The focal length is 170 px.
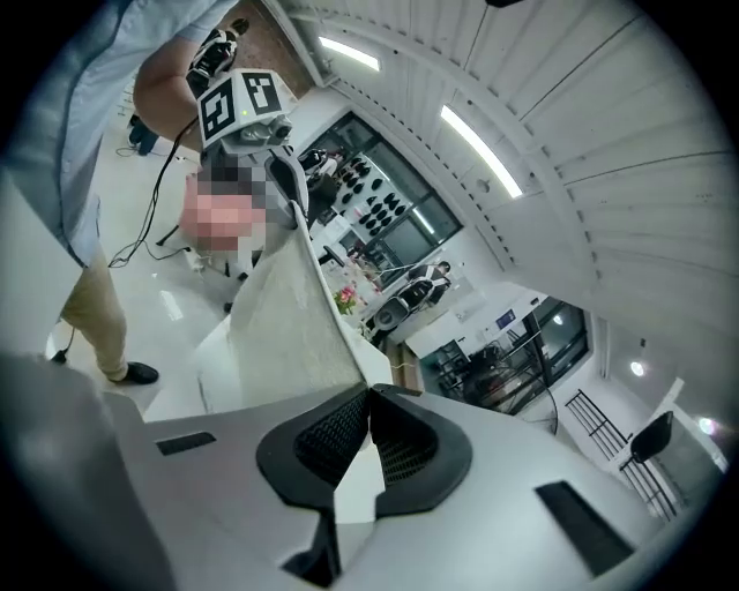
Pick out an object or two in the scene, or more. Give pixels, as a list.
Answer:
- towel (289, 323)

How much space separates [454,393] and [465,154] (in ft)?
15.302

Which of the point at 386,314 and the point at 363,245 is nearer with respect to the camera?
the point at 386,314

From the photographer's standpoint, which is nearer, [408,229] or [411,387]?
[411,387]

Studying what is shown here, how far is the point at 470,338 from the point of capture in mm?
3409

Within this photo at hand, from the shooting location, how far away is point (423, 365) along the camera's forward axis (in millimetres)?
3174

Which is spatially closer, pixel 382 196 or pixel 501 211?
pixel 501 211

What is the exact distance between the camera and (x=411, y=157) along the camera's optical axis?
280.5 centimetres

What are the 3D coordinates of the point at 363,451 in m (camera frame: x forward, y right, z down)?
(0.394, -0.021, 0.426)

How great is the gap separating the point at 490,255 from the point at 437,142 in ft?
7.446

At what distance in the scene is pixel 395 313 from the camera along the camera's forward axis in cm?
235.1

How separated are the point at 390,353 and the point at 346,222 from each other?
2.349 meters

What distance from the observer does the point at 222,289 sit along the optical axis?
3.672ft

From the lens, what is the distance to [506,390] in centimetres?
399.5

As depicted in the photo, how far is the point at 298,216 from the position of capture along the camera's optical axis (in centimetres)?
19.2

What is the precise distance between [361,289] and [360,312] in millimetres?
424

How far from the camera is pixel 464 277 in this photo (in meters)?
2.763

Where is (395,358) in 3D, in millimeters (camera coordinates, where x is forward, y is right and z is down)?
(2767, 410, 977)
